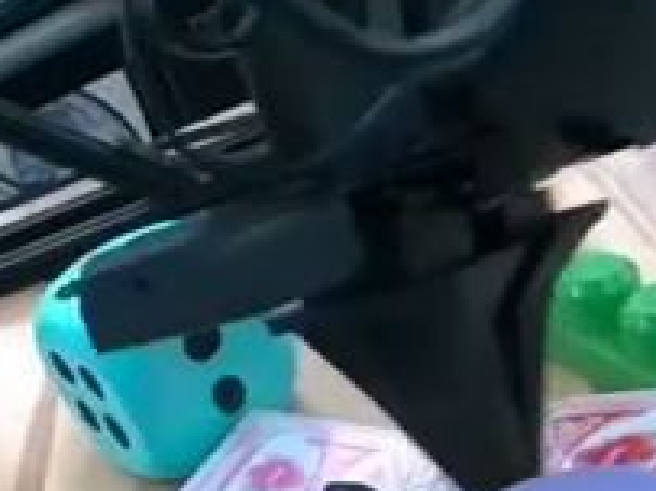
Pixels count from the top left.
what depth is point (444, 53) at 22 centimetres.
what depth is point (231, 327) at 42 centimetres.
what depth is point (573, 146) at 23 centimetres.
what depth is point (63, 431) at 49 centimetres.
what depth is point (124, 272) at 21 centimetres.
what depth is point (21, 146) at 62 centimetres.
